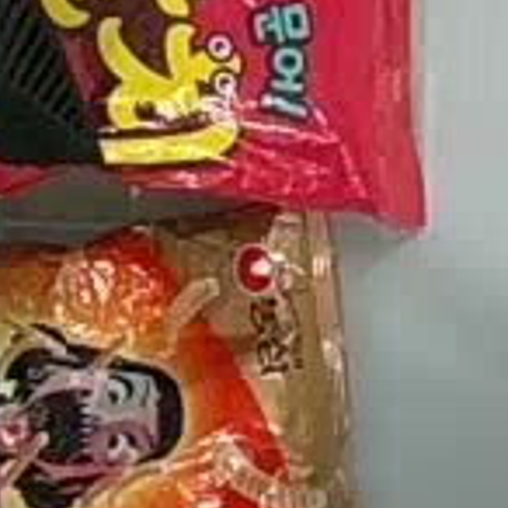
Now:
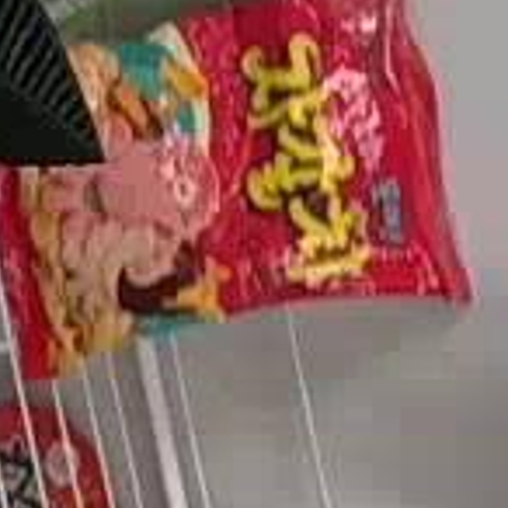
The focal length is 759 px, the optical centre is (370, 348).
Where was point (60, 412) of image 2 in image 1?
out of view
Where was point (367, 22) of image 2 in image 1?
out of view
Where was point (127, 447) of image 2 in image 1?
out of view
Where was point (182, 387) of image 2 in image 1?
hidden
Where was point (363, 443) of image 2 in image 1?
hidden
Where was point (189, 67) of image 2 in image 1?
out of view
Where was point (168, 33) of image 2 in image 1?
out of view
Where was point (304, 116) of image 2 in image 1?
out of view
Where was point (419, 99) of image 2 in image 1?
out of view
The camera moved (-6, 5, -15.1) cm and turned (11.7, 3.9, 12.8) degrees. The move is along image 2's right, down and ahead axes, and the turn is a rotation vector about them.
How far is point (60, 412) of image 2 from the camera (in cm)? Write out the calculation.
Match in image 1: out of view, so can't triangulate
Depth ≈ 46.3 cm
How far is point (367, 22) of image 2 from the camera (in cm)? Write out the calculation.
Match in image 1: out of view, so can't triangulate
Depth ≈ 38.4 cm
